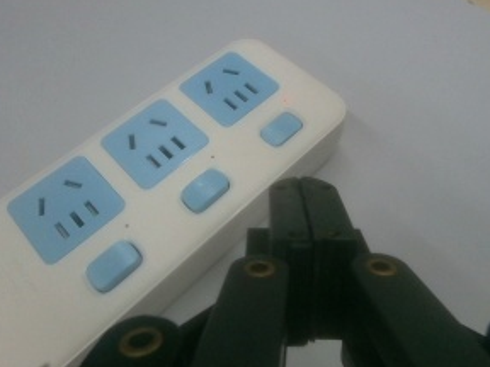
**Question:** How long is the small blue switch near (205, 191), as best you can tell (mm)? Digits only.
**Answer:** 19

